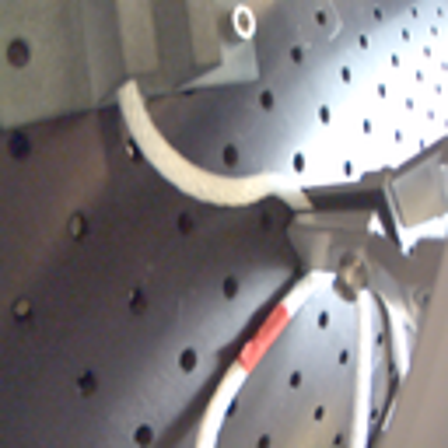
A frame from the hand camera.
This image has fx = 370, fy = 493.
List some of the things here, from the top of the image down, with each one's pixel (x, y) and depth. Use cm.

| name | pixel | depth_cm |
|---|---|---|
| gray metal bracket | [64, 57] | 9.0 |
| white cable | [201, 183] | 10.7 |
| white rope | [292, 302] | 14.1 |
| red tape | [274, 323] | 13.6 |
| white cable | [211, 421] | 12.0 |

